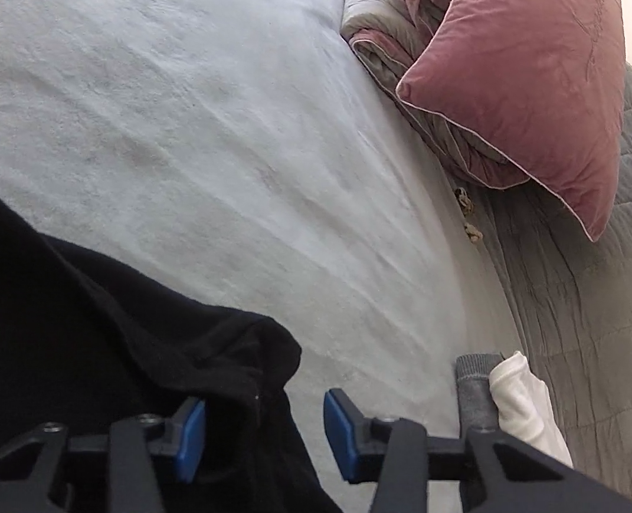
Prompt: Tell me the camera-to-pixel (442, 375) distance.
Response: 38.9cm

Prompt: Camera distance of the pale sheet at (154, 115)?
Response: 20.6cm

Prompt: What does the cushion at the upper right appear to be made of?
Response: The cushion appears to be made of a soft, velvet-like fabric.

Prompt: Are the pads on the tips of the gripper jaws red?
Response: No, they are blue.

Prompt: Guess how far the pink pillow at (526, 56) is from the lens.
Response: 53.9cm

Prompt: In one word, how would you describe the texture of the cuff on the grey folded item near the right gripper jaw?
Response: Ribbed

